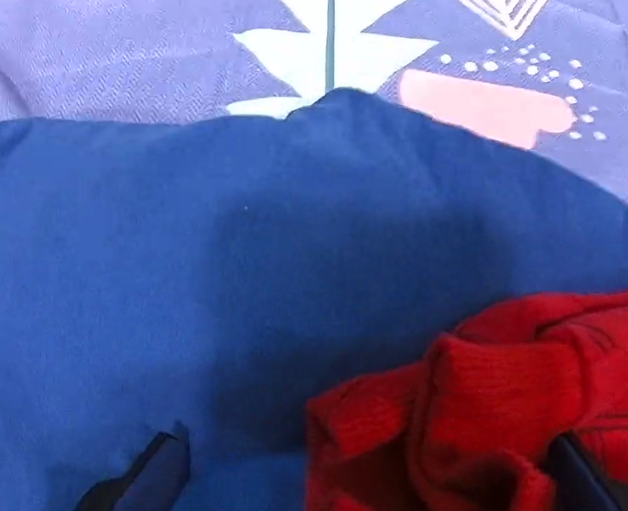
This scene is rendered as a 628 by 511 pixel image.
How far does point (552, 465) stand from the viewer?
94mm

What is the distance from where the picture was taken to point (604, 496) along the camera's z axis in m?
0.069

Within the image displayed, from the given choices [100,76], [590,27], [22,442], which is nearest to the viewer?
[22,442]

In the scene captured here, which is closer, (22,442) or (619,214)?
(22,442)

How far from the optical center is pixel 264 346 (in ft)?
0.379

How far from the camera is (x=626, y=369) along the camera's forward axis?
0.105m

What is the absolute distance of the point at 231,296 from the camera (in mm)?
119

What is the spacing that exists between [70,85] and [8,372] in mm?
146

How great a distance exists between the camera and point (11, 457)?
0.099 meters

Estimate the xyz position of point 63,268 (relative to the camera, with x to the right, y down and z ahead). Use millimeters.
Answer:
(-74, 2, 116)

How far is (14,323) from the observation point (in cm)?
11.0

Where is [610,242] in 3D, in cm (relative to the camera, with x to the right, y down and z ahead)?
(10.7, -0.8, 13.5)

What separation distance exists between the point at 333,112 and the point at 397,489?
121 millimetres

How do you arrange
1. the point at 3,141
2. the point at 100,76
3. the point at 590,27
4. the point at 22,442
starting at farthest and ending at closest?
the point at 590,27 > the point at 100,76 > the point at 3,141 > the point at 22,442

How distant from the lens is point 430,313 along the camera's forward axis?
0.123 m

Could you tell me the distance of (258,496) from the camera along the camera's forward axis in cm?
10.4

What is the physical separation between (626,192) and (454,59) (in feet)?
0.346

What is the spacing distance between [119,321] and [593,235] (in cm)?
15.8

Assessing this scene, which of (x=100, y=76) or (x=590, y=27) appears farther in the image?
(x=590, y=27)

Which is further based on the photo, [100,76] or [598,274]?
[100,76]

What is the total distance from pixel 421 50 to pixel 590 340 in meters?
0.159

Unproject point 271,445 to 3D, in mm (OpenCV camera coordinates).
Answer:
(-12, 50, 109)

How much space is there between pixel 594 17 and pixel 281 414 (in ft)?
1.010
